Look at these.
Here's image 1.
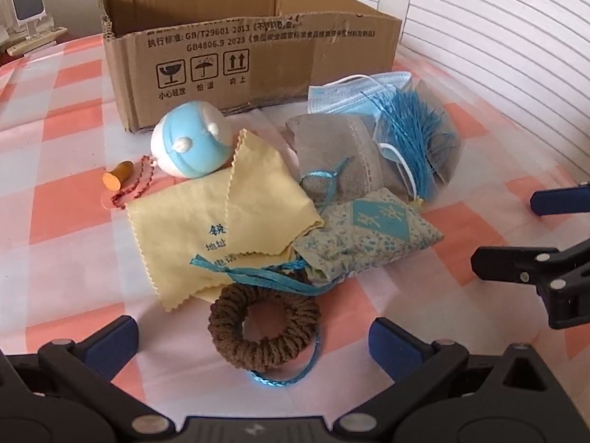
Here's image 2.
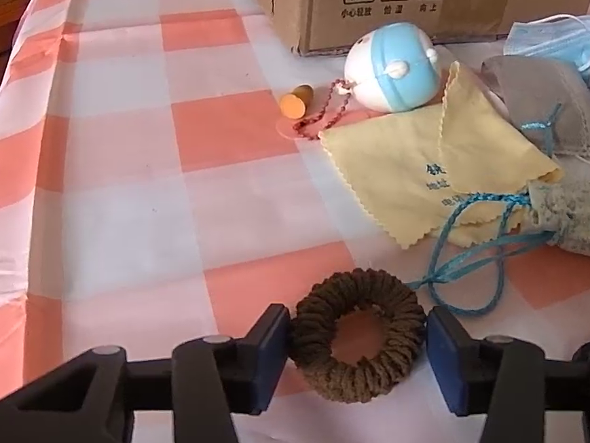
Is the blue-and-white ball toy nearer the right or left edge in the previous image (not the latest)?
left
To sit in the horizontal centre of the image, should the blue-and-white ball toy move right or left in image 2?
left
